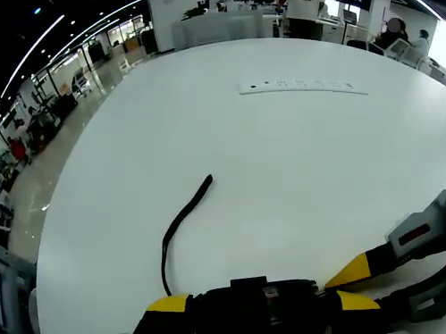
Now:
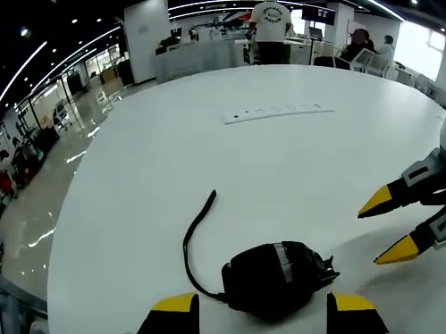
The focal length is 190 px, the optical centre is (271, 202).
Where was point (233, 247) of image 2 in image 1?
[222, 252]
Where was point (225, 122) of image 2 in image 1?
[240, 92]
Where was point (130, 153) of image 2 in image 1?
[131, 123]
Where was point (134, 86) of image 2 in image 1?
[158, 54]
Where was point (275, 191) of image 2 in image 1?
[286, 183]
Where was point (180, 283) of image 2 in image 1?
[157, 285]
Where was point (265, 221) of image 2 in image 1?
[266, 223]
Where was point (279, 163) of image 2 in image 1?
[296, 148]
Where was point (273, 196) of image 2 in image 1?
[282, 190]
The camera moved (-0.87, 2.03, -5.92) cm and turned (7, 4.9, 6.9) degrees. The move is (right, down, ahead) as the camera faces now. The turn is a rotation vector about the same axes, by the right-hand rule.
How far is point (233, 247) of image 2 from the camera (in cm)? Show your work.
Match in image 1: (222, 252)
Lens distortion: small
Without the rotation = (222, 252) rotated by (-7, -4.9, -6.9) degrees = (210, 286)
Disparity in y = 286 - 247 = 39 px
Pixels from centre = 286 - 202 = 84 px
Depth = (focal length * move down - pixels from centre * move ahead) / disparity = (190 * 2.03 - 84 * (-5.92)) / 39 = (385.7 - (-497.28)) / 39 = 882.98 / 39 = 22.6 cm
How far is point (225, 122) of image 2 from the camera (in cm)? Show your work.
Match in image 1: (240, 92)
Lens distortion: too large to triangulate
Estimated depth ~ 39.2 cm
